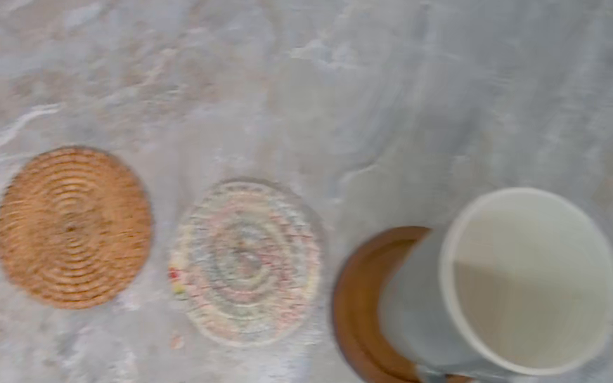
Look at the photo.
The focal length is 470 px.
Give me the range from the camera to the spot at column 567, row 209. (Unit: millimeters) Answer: 263
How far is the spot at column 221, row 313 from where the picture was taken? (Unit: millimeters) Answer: 306
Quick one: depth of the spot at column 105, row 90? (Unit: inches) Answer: 13.8
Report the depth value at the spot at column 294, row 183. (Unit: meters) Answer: 0.360
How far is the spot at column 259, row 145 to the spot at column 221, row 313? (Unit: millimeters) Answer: 121
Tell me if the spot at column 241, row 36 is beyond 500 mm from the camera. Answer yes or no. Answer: No
